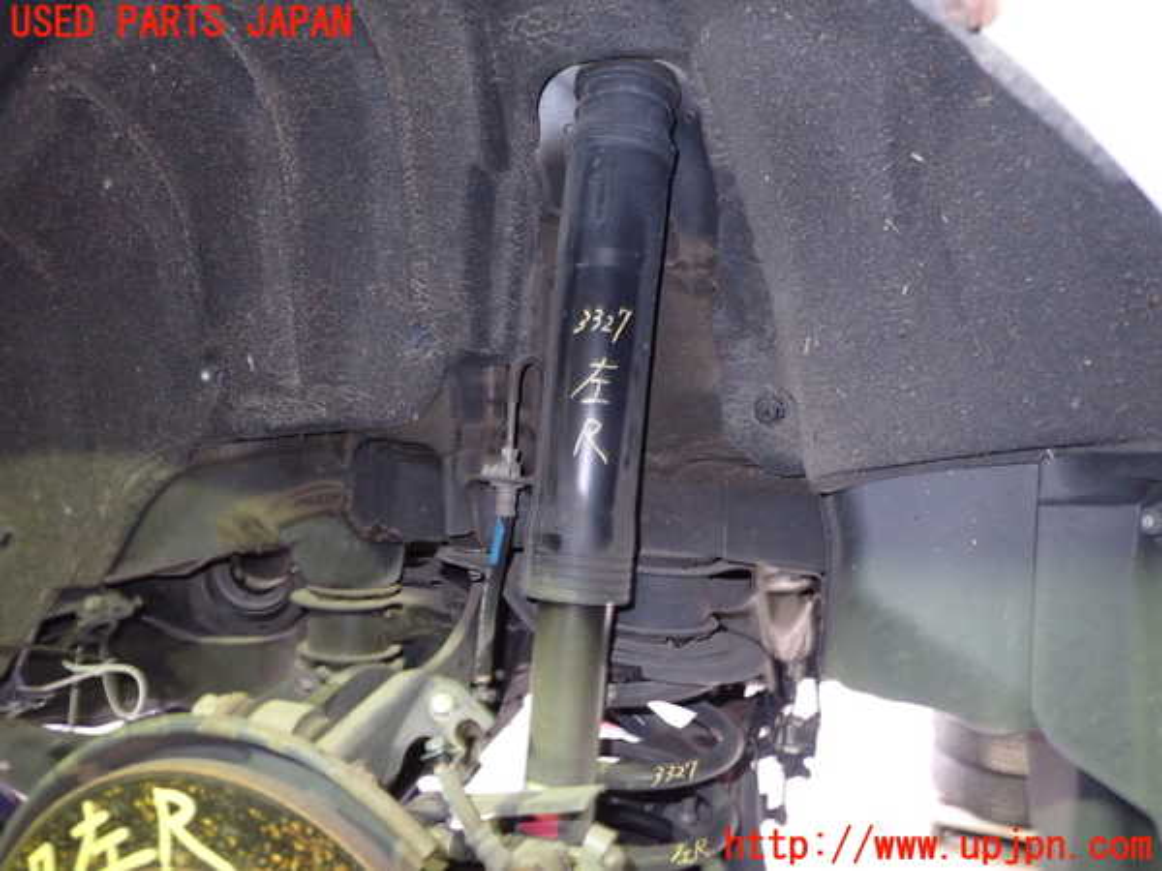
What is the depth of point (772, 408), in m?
0.663
